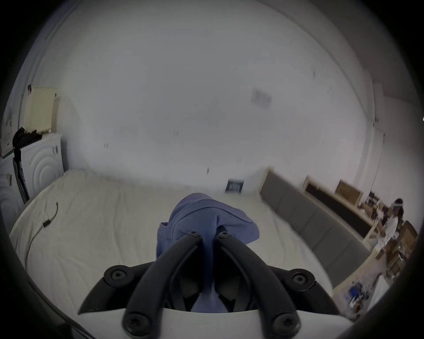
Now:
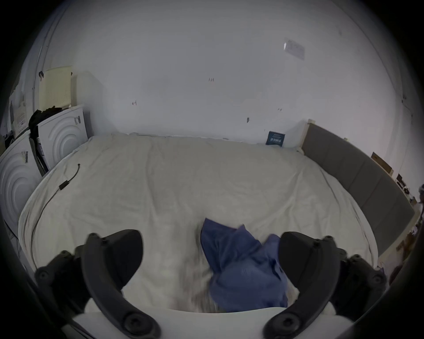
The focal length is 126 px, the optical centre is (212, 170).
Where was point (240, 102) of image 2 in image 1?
[201, 155]
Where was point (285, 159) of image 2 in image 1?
[239, 209]
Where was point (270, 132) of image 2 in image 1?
[229, 181]
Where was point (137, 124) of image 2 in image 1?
[108, 166]
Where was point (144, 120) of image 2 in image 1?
[115, 164]
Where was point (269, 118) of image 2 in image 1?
[228, 168]
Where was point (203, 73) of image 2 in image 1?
[169, 125]
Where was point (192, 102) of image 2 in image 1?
[157, 152]
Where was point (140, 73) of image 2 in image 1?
[113, 117]
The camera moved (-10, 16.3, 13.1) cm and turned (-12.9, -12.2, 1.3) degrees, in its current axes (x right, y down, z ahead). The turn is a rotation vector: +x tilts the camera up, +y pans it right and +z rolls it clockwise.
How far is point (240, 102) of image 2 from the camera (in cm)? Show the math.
In image 1: (201, 155)
Lens distortion: too large to triangulate
Estimated depth ≈ 88.9 cm
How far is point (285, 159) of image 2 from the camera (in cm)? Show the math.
In image 1: (239, 209)
Lens distortion: too large to triangulate
Estimated depth ≈ 79.0 cm
